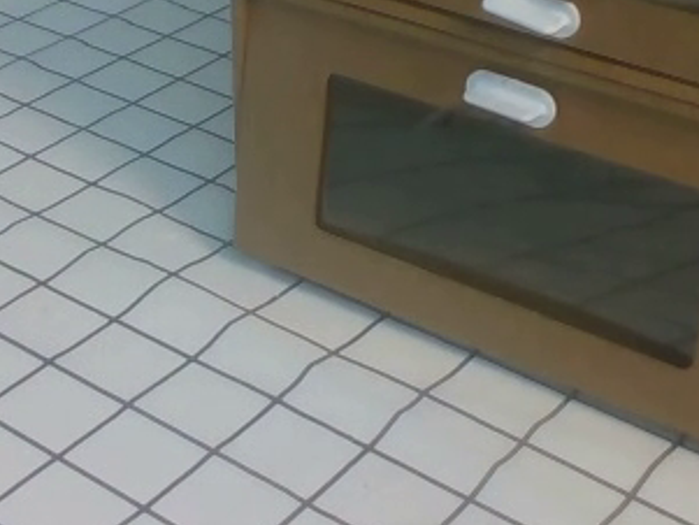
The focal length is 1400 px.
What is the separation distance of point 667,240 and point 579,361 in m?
0.072

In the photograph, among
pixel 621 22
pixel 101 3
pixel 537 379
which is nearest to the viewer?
pixel 621 22

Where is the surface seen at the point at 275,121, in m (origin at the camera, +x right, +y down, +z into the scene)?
(-0.033, -0.062, 0.619)

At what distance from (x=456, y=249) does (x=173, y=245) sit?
6.37 inches

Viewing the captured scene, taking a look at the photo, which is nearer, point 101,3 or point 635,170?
point 635,170

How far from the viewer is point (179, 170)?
2.445ft

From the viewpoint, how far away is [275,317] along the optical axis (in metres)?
0.631

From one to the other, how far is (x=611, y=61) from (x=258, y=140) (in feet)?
0.607

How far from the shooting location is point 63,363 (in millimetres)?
605

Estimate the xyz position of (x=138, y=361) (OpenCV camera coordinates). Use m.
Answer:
(-0.091, 0.043, 0.606)

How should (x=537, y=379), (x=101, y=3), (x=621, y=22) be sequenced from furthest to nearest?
(x=101, y=3) > (x=537, y=379) > (x=621, y=22)

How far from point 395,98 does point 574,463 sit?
16.2 centimetres

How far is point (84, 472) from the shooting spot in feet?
1.796

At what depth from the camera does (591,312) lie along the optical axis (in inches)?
22.05

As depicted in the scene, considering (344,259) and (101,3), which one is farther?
(101,3)

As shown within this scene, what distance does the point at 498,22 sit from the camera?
526 mm

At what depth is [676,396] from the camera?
1.802 ft

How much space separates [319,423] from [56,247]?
0.613 ft

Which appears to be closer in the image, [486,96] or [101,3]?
[486,96]

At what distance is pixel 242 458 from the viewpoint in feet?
1.814

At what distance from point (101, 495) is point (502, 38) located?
231 mm

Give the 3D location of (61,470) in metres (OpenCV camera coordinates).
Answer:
(-0.112, 0.081, 0.549)

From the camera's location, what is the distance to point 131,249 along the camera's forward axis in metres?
0.682
